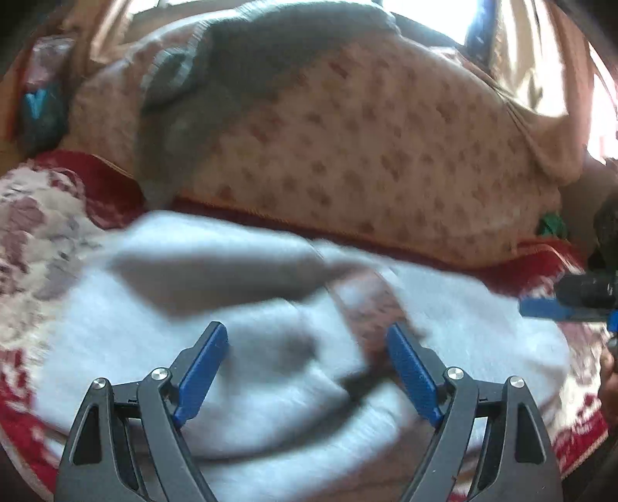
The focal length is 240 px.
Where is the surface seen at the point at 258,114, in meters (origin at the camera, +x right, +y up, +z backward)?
(-0.094, 0.280, -0.387)

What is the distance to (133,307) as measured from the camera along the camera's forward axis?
114 millimetres

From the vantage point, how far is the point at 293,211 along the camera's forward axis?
15.89 inches

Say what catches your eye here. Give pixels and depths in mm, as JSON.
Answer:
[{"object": "brown waist label", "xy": [370, 309], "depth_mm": 136}, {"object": "light grey pants", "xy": [251, 386], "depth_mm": 108}, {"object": "dark grey garment", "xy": [216, 88], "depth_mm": 330}]

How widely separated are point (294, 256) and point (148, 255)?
99 mm

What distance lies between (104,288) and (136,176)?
0.367 meters

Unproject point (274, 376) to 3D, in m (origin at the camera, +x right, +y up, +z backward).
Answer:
(-0.018, -0.062, -0.114)

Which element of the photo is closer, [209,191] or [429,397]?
[429,397]

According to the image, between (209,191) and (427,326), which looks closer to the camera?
(427,326)

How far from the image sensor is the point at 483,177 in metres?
0.455

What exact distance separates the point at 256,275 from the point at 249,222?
0.857ft

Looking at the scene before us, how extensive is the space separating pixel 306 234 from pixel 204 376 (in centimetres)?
33.2

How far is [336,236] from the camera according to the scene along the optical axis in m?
0.411

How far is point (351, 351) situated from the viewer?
12.3 cm

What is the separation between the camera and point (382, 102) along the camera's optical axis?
38.9cm

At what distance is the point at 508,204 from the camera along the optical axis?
1.474 ft

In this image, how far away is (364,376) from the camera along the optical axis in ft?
0.383

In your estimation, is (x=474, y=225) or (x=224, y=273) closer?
(x=224, y=273)
